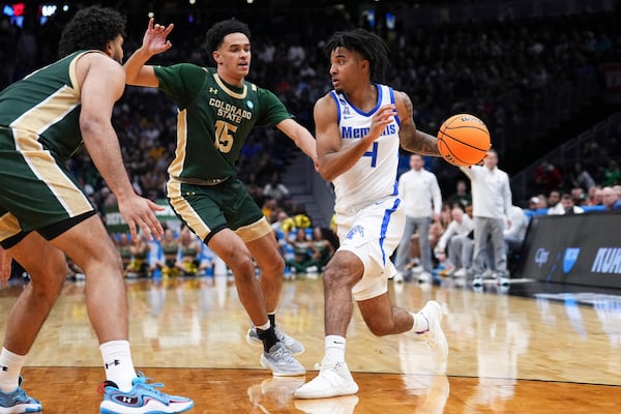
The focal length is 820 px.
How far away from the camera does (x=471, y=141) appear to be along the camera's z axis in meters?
5.12

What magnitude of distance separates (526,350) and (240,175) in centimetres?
1668

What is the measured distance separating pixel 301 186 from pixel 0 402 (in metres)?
19.0

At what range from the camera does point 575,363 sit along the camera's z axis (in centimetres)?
535

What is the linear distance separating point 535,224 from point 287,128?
27.9 ft

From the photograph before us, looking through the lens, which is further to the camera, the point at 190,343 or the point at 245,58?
the point at 190,343

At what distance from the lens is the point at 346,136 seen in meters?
4.95

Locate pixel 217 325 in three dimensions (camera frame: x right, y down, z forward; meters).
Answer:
(-0.91, 1.16, 8.01)

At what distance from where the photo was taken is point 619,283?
10594mm

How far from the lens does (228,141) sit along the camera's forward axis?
5711 mm

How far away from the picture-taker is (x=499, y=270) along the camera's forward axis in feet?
41.9

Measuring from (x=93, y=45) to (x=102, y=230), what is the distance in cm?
97

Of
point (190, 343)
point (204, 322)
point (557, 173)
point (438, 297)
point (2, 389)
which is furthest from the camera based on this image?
point (557, 173)

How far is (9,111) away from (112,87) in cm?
51

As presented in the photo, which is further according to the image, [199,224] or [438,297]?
[438,297]

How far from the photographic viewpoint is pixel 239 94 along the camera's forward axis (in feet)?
18.9

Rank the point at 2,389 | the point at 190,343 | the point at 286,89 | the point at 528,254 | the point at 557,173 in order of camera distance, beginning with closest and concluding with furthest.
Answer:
the point at 2,389 < the point at 190,343 < the point at 528,254 < the point at 557,173 < the point at 286,89

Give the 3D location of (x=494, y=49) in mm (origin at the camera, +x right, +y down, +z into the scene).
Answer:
(5679, -4879, 25312)

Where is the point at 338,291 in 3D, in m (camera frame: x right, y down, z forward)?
(0.16, 0.47, 4.61)

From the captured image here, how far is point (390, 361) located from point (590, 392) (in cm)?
155

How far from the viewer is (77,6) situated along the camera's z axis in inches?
984

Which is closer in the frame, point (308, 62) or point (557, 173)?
point (557, 173)

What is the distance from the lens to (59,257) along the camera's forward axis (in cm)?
432
